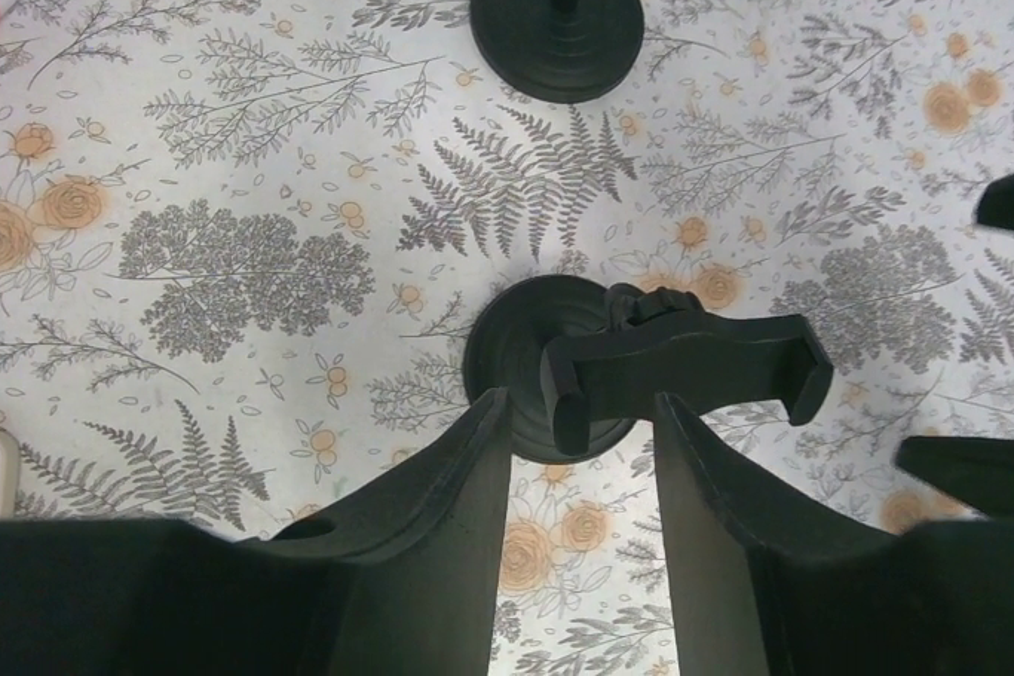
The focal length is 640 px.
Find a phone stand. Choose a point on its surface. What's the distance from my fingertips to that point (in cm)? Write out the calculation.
Where the fingertips would meet: at (586, 406), depth ≈ 14.9 cm
Phone stand: at (554, 15), depth ≈ 39.6 cm
Ahead = object depth − fingertip depth = 39.6 − 14.9 = 24.7 cm
Right of the fingertips ≈ -2.3 cm
Down from the fingertips ≈ -21.2 cm
Straight-line distance = √(ahead² + right² + down²) = √(24.7² + (-2.3)² + (-21.2)²) = 32.6 cm
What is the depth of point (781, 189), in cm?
43.6
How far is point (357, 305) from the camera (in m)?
0.36
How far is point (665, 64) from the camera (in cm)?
42.8
